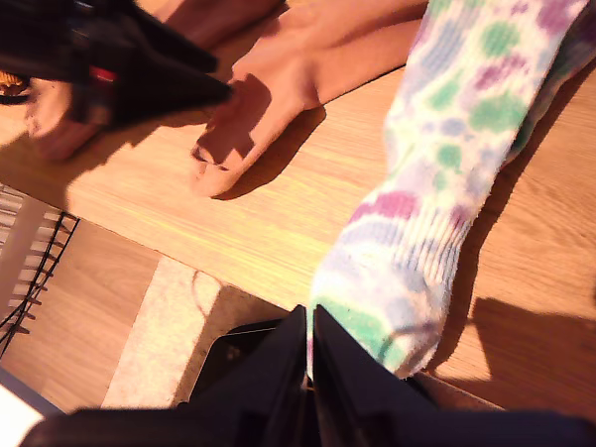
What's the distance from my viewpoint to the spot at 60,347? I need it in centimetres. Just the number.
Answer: 129.5
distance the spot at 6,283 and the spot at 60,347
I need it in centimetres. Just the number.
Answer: 24.0
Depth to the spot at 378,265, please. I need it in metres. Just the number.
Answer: 0.222
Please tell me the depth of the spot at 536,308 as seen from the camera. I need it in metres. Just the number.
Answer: 0.245
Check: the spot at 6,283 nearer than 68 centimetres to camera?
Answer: no
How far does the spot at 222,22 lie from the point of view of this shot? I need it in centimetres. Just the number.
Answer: 35.8
